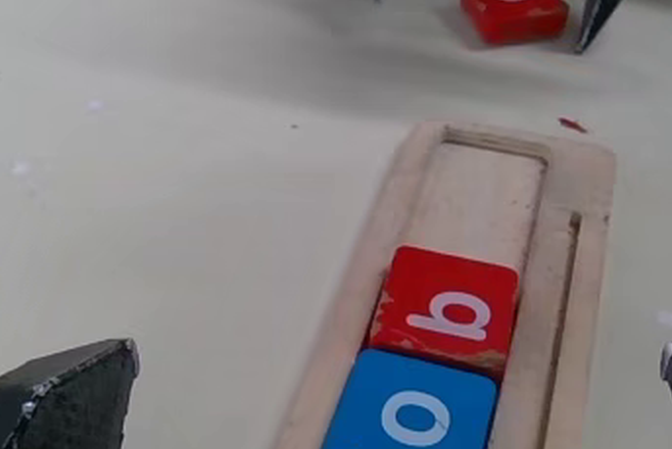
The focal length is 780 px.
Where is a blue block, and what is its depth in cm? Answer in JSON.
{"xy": [412, 422], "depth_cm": 15.8}
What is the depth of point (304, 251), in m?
0.202
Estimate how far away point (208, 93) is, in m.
0.246
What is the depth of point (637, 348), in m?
0.181
